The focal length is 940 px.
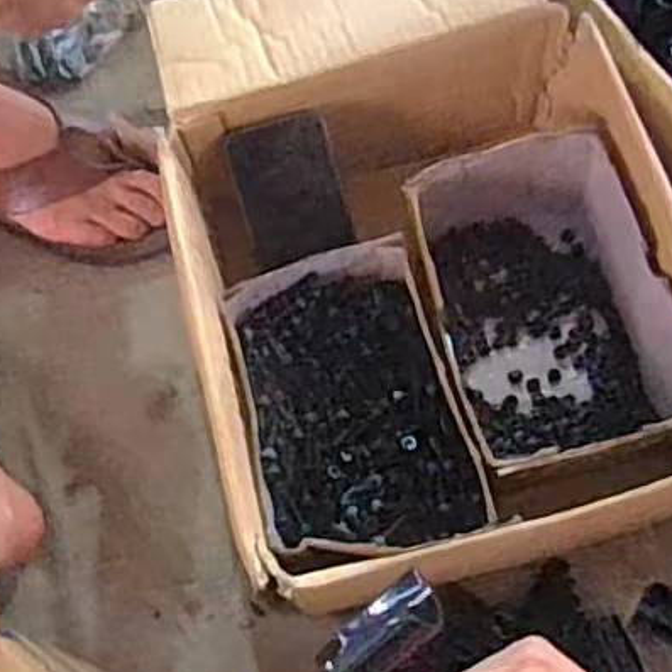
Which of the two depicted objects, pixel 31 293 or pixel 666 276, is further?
pixel 31 293

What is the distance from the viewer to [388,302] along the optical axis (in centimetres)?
63.4

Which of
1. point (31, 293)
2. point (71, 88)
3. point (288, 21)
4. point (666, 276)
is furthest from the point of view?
point (71, 88)

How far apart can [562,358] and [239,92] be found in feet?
0.954

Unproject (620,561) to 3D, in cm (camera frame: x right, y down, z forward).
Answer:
(19.1, 15.2, 62.1)

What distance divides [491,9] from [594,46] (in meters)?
0.072

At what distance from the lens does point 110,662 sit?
2.089 feet

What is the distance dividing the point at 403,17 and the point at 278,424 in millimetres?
280

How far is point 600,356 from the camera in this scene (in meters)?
0.669

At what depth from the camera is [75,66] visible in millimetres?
805

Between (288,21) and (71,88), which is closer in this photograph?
(288,21)

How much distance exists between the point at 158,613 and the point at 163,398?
15.4 cm

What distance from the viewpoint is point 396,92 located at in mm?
693

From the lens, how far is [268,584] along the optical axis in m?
0.515

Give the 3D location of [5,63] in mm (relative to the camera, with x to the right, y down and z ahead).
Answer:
(-271, -224, 798)

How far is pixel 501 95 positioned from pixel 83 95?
0.355 m

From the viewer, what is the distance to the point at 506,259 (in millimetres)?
700

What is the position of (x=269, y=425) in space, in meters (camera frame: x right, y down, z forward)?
(-0.042, 0.057, 0.596)

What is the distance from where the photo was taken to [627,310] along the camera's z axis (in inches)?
25.51

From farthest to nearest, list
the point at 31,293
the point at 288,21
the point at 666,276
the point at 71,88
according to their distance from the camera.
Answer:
1. the point at 71,88
2. the point at 31,293
3. the point at 288,21
4. the point at 666,276

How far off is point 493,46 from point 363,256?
0.180m

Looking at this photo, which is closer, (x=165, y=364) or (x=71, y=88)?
(x=165, y=364)

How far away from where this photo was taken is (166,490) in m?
0.677
